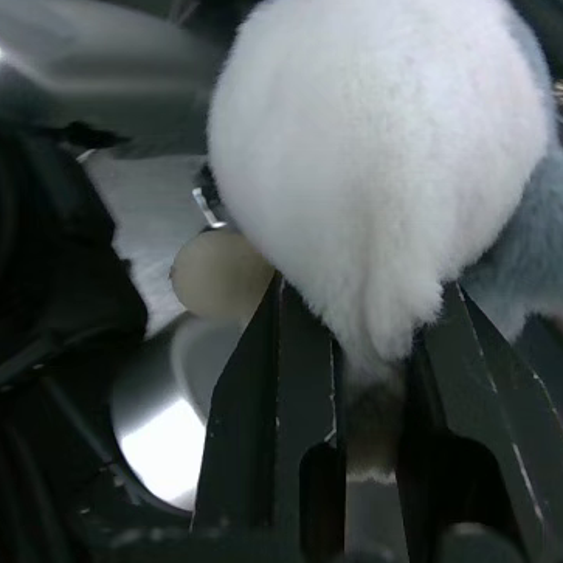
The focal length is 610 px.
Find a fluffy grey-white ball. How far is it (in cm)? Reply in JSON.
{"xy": [374, 126], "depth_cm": 6.5}
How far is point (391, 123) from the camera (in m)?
0.065
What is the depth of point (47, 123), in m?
0.360
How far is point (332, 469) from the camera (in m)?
0.061
